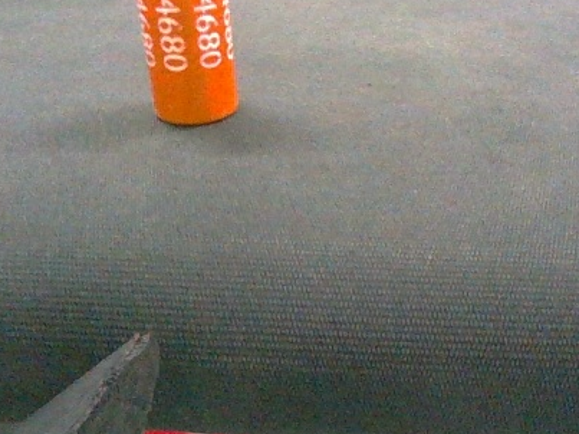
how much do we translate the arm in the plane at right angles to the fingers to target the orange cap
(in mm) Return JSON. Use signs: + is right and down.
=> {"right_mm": -81, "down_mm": -8}
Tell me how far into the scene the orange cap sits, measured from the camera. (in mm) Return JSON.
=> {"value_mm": 284}
